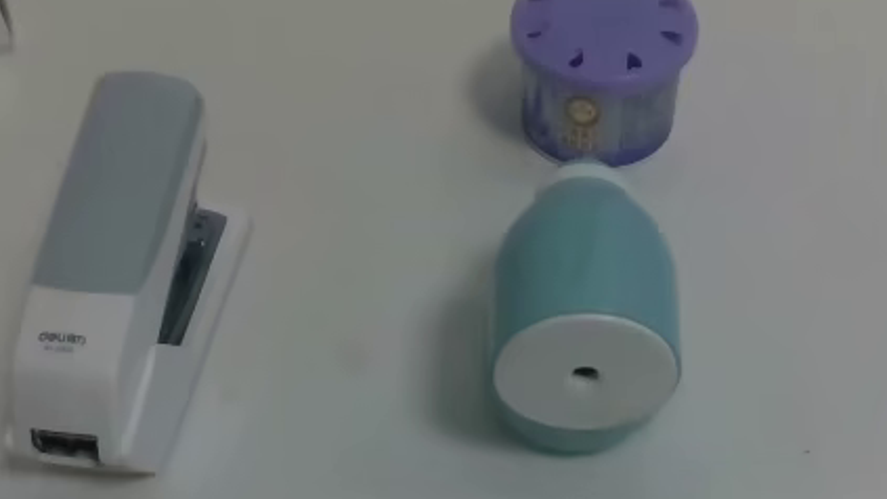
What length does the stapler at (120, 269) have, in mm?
141 mm

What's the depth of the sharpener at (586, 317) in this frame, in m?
0.382 m

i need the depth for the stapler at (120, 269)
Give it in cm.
41.9 cm

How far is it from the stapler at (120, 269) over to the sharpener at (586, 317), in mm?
158 mm

